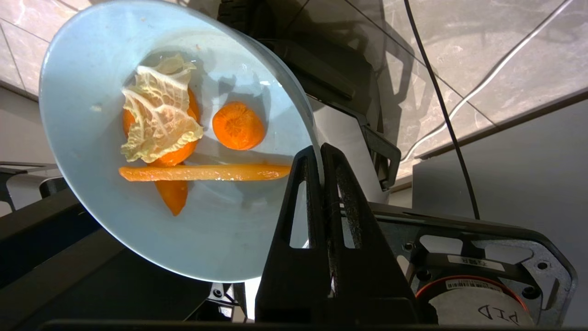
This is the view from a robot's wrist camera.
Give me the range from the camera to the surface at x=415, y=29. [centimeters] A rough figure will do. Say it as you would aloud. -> Fifty-six centimetres
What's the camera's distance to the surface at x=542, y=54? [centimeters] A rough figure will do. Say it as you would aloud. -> Fifty-six centimetres
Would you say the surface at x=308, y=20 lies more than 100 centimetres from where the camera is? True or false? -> False
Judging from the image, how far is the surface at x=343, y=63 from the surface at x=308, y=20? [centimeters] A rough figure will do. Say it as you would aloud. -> Eleven centimetres
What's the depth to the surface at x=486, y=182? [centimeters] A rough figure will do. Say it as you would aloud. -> Seventy centimetres
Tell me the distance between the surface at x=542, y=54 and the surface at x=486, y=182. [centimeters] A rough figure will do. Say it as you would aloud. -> Twenty-nine centimetres
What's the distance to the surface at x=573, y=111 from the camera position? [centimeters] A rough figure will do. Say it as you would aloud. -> Sixty-two centimetres
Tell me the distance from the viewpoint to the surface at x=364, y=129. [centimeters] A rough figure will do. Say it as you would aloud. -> Forty-nine centimetres
